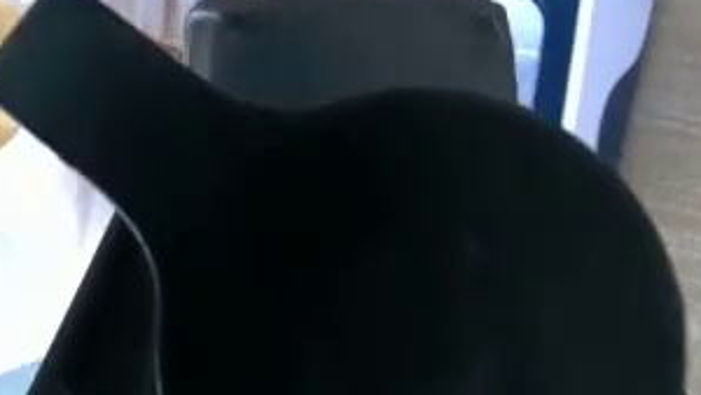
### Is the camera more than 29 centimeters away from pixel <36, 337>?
Yes

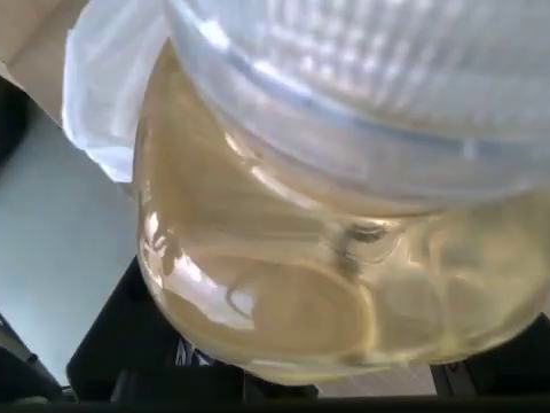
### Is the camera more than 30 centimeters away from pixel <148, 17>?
Yes

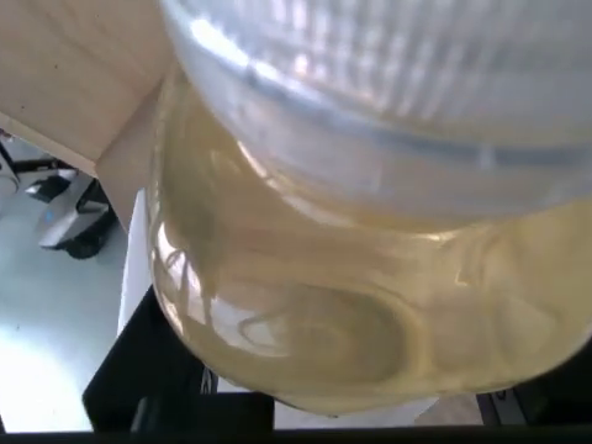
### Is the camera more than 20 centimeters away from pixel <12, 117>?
Yes

